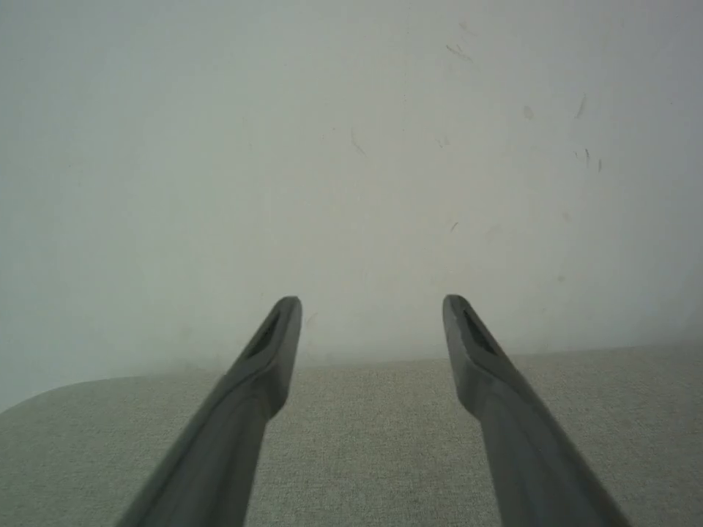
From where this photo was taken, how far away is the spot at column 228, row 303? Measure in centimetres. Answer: Somewhere near 51.2 centimetres.
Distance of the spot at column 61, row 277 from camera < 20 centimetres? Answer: nope
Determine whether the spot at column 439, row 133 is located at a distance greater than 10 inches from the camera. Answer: yep
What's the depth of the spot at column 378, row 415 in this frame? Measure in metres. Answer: 0.302 metres or so.
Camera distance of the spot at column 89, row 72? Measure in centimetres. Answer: About 39.6 centimetres from the camera.
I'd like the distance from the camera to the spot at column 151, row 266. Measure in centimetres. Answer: It's roughly 49.2 centimetres from the lens.
